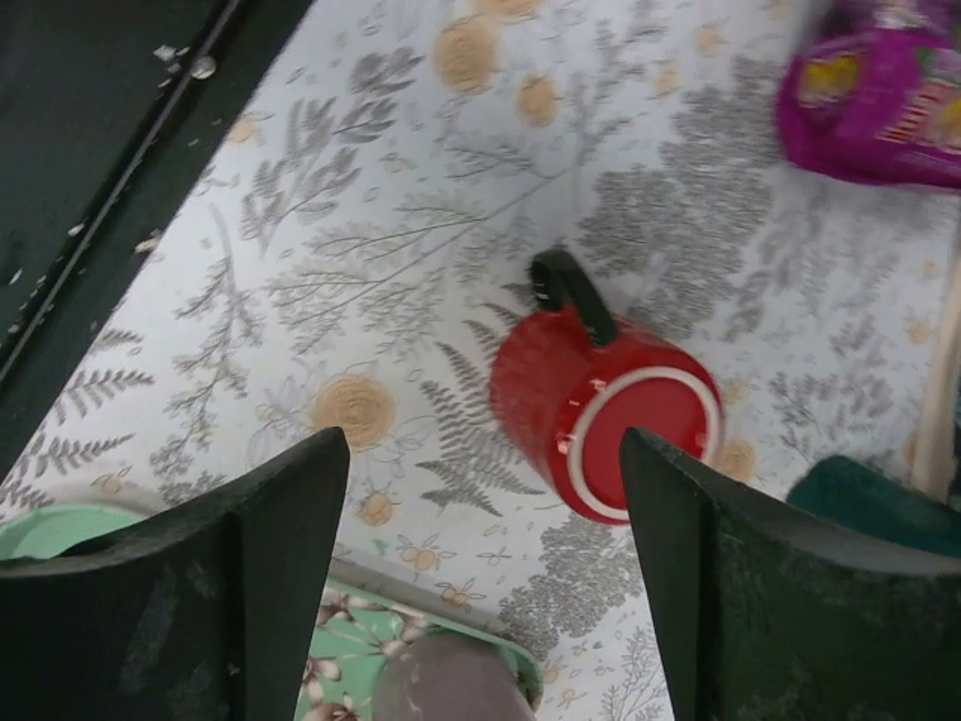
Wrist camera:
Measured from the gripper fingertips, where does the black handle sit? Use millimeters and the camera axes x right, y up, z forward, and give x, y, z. (34, 58, 111)
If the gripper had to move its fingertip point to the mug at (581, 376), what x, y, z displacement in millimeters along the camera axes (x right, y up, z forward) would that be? (40, 16, 86)
